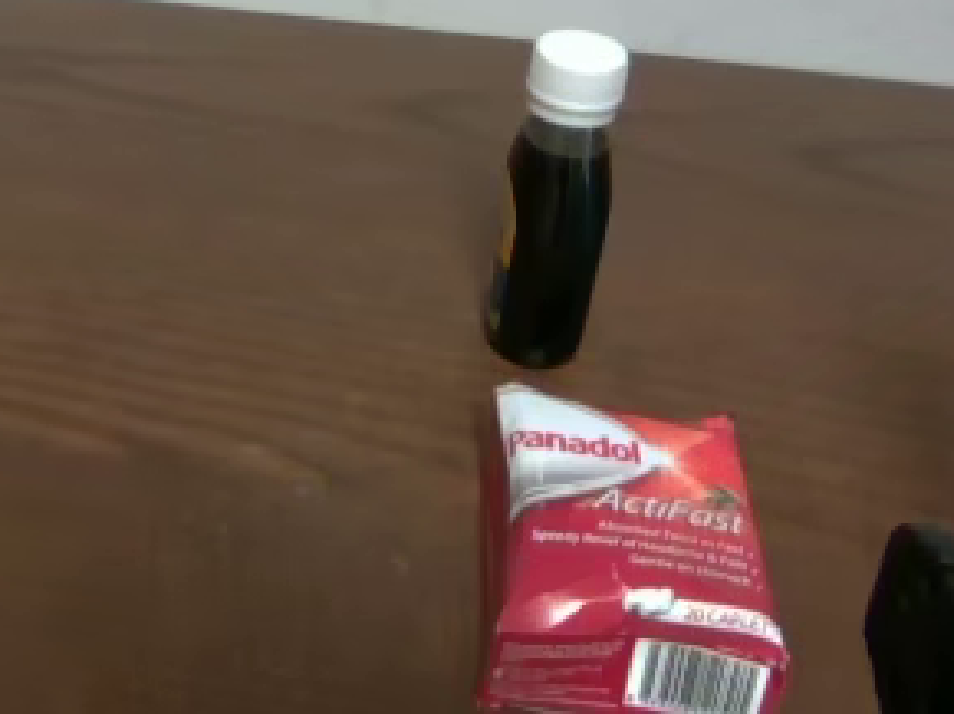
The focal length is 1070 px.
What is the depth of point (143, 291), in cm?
39.7
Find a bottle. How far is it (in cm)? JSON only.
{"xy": [554, 225], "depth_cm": 33.9}
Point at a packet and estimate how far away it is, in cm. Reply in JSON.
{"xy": [636, 639], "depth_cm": 24.9}
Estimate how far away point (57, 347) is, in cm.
36.9
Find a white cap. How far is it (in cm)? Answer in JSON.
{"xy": [577, 60], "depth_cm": 31.9}
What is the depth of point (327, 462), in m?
0.331
